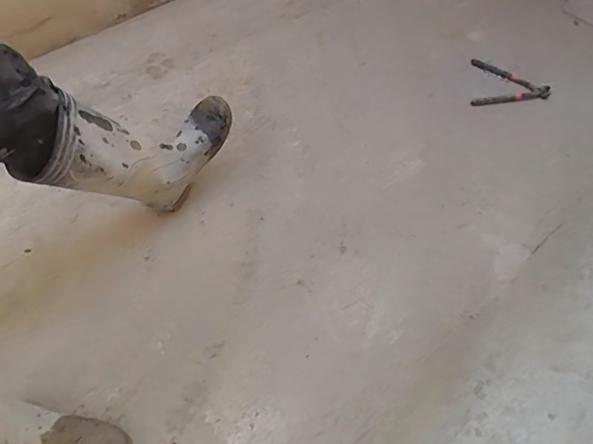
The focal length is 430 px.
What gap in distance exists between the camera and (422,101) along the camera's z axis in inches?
46.30

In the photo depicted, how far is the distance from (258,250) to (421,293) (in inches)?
12.79

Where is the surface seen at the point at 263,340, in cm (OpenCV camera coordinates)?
(-5.9, 21.1, 76.4)

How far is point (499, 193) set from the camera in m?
0.94

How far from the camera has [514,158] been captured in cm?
109.6

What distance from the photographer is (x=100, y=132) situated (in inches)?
26.69

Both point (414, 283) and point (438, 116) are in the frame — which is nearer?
point (414, 283)

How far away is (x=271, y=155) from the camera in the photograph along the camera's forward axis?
1.06 metres

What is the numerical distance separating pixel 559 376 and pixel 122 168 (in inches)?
31.88

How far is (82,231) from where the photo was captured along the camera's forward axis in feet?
2.90

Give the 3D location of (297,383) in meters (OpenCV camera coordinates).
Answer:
(0.001, 0.273, 0.724)

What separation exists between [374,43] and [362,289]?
30.65 inches

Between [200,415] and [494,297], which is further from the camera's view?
[494,297]

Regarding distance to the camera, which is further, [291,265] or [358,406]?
[291,265]

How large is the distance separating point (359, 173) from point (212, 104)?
37.4 cm

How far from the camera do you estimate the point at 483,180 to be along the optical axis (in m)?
0.98

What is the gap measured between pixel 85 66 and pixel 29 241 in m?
0.54

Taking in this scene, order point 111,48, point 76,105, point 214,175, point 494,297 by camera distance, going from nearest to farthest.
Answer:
point 76,105, point 494,297, point 214,175, point 111,48

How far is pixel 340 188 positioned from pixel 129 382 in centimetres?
57.7

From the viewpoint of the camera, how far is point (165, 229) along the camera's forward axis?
2.967ft

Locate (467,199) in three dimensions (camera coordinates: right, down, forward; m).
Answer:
(0.350, -0.047, 0.881)

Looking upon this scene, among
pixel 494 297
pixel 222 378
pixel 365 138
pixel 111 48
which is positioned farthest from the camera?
pixel 111 48

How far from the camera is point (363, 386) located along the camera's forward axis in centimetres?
70.7
